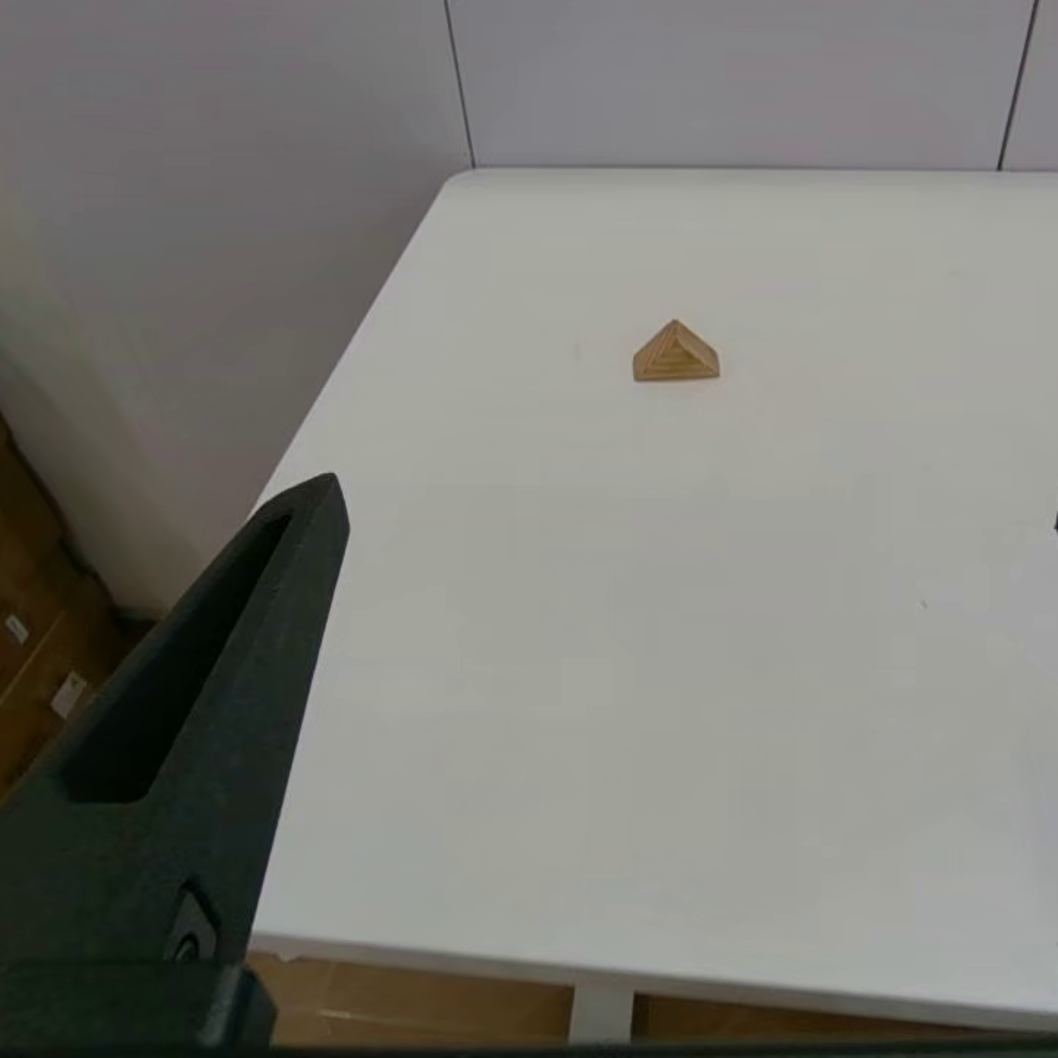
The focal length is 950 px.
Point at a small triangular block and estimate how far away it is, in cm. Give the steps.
Position in the image: (675, 354)
Edges: (634, 352), (712, 349)
Size in the image = √((712 - 634)² + (352 - 349)²) = 78 px
Physical size ≈ 4.4 cm
Distance = focal length · physical size / size in the image = 950 · 4.4 / 78 = 53.6 cm
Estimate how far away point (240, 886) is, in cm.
8.4
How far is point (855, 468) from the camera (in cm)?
47.1
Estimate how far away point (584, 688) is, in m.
0.384
